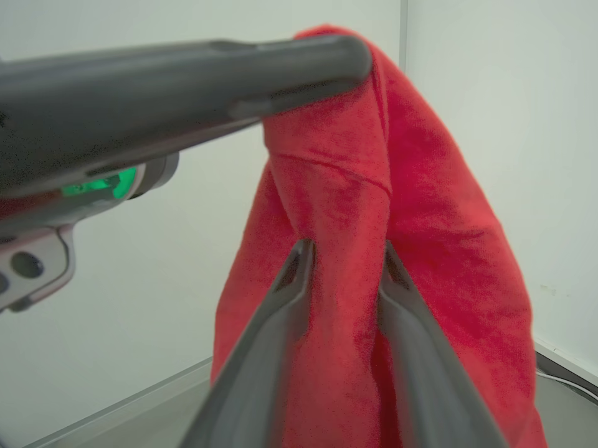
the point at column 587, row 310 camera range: 47.2 cm.
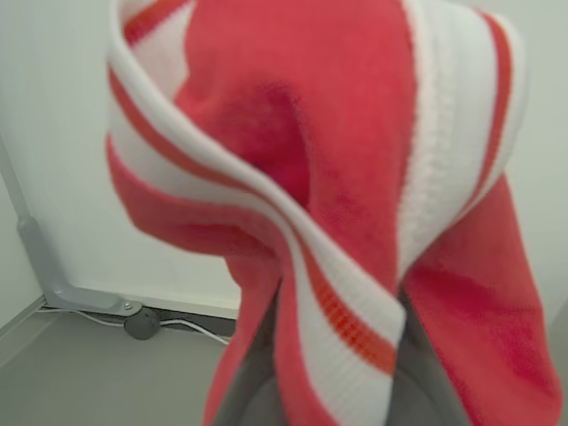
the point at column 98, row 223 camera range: 85.2 cm.
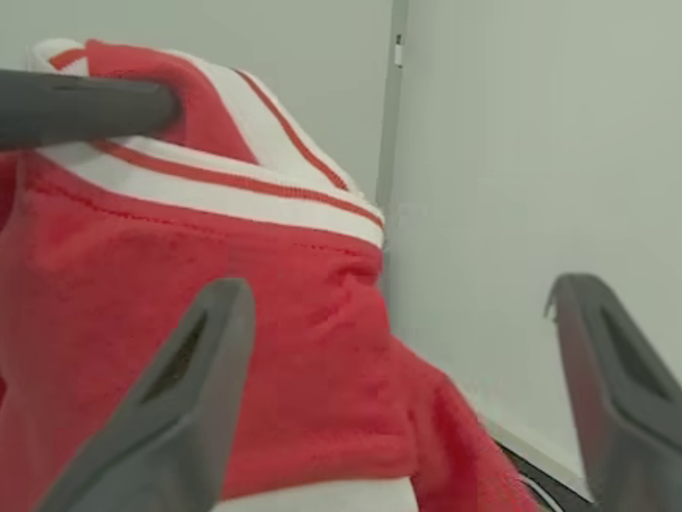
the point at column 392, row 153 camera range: 84.7 cm.
